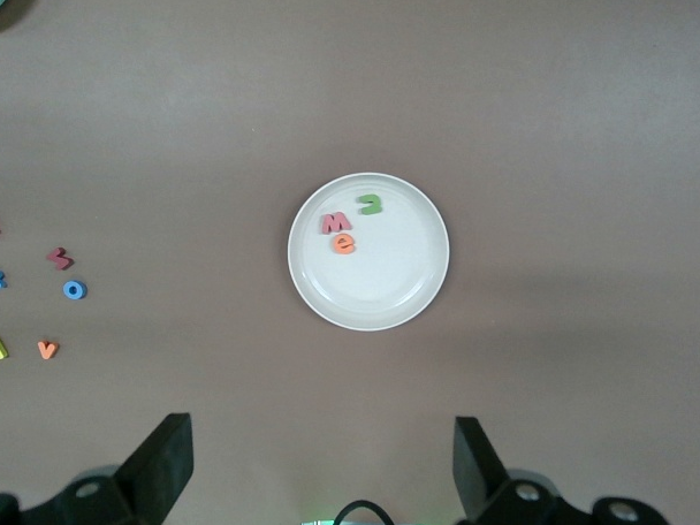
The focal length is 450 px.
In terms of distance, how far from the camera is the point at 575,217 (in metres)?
0.554

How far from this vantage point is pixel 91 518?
0.096m

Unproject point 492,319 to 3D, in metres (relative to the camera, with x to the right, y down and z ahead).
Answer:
(0.188, 0.075, 0.586)

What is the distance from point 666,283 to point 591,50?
31.0cm

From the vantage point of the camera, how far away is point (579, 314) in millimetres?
581

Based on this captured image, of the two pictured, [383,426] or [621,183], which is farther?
[383,426]

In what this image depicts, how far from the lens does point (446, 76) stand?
0.524 metres

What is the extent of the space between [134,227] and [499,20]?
51.2 centimetres

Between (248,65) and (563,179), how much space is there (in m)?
0.407

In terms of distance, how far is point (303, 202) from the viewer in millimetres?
561

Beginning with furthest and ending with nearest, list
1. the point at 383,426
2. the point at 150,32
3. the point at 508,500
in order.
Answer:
1. the point at 383,426
2. the point at 150,32
3. the point at 508,500

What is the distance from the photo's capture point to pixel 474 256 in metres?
0.568

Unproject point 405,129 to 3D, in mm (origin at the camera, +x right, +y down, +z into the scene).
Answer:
(68, -161, 539)

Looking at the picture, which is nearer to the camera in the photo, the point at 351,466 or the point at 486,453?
the point at 486,453

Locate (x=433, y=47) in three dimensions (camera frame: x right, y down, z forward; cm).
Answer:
(9.8, -25.1, 51.8)

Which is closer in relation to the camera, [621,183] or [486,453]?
[486,453]

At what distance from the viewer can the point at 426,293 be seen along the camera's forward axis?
1.857 feet

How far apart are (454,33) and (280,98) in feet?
0.712

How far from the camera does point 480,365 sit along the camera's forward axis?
0.600 m

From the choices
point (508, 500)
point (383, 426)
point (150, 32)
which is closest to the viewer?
point (508, 500)

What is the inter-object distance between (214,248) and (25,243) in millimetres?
250

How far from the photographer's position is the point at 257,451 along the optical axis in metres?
0.640

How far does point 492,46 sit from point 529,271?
0.908ft
